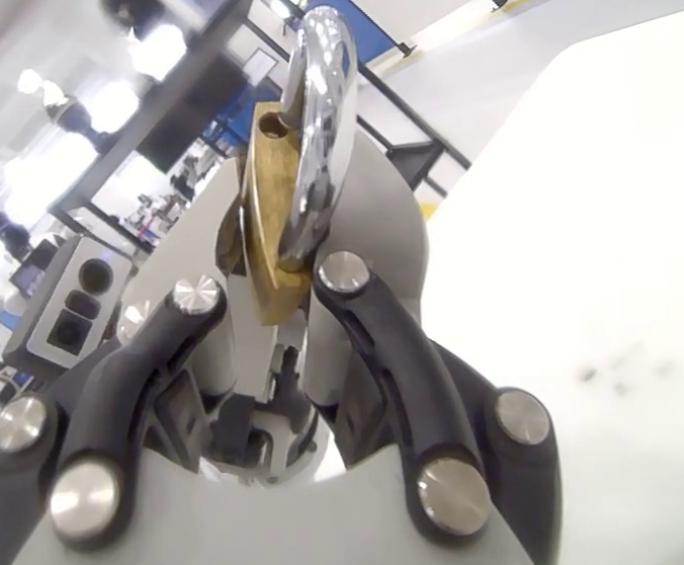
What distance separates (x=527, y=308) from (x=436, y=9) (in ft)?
11.265

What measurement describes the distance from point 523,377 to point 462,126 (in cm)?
228.9

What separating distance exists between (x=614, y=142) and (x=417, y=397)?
46.7cm

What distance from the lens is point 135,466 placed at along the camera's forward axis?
0.069 meters

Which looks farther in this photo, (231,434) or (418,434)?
(231,434)

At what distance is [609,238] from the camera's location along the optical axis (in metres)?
0.391

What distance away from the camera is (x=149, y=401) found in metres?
0.076

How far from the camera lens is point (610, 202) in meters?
0.412

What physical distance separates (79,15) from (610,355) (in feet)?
15.111

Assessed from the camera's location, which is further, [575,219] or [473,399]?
[575,219]

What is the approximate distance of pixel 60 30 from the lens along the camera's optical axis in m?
3.549

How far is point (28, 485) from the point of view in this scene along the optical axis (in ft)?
0.226

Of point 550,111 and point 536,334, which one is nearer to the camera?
point 536,334

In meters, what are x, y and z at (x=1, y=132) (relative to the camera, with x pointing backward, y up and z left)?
(-3.988, 1.328, 3.163)

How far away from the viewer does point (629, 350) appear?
0.328 m

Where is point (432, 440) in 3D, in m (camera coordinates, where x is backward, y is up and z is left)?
(-0.071, -0.020, -0.011)

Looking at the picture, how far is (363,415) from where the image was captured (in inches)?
3.51

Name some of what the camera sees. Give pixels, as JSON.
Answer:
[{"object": "chrome shackle", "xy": [324, 100]}]
